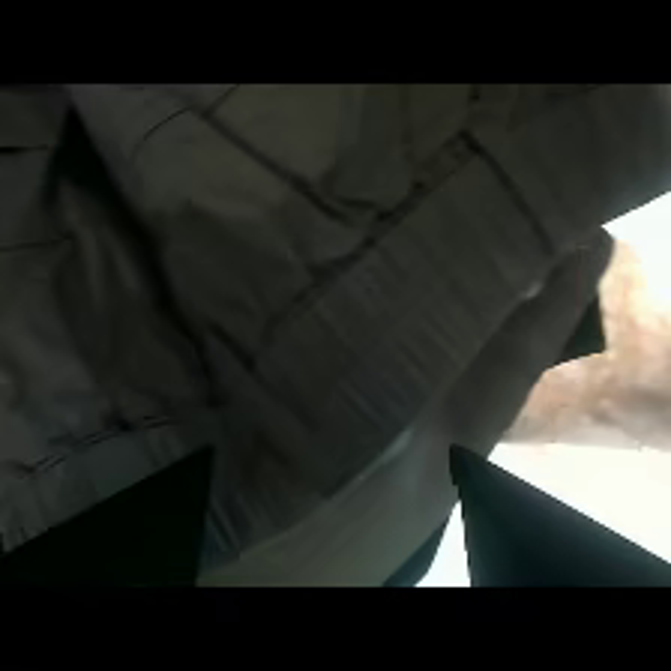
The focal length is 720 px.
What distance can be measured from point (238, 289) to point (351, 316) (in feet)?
0.097

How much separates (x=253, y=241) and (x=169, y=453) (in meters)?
0.056

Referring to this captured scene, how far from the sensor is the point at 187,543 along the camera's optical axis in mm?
138

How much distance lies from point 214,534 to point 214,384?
3.8 centimetres

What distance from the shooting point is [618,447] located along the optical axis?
0.978 ft

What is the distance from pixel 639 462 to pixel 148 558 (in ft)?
0.798

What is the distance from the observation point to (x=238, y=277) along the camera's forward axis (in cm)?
18.1

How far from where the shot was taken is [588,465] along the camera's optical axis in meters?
0.301

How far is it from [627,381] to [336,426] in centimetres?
17.0

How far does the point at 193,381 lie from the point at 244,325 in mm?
21

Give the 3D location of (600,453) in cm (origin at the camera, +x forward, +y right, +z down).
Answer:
(30.0, 12.0, 4.5)

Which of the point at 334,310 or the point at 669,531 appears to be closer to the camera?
the point at 334,310

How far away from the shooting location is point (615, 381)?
29.6cm

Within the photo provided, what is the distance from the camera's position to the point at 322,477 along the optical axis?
7.08 inches

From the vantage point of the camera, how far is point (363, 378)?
0.177 meters

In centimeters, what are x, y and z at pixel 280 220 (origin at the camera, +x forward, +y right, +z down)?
(17.8, -0.8, -3.1)

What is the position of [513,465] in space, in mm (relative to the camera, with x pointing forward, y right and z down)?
(308, 86, 51)

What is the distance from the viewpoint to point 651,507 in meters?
0.298

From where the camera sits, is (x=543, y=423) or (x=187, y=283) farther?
(x=543, y=423)

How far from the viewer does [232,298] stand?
0.182m
